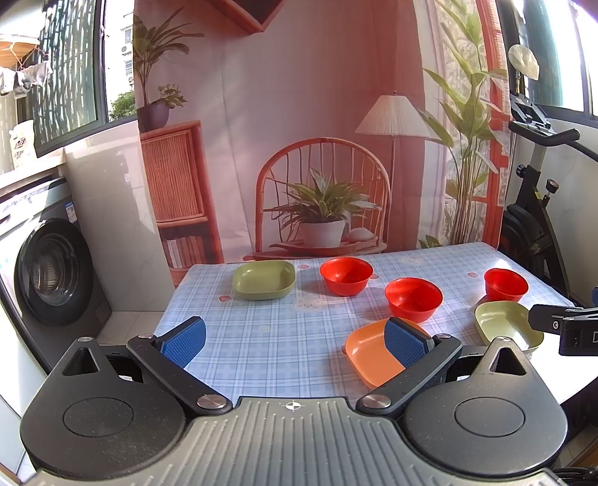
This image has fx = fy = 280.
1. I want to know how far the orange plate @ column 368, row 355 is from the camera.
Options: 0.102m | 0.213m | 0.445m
0.445m
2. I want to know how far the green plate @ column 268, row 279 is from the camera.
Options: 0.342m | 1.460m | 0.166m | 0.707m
0.707m
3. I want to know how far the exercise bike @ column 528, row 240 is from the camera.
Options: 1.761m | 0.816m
0.816m
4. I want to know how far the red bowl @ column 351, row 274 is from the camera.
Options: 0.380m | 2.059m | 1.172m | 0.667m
0.667m
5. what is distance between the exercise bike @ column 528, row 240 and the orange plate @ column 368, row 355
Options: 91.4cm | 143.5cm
91.4cm
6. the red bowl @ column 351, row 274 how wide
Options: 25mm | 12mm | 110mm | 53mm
110mm
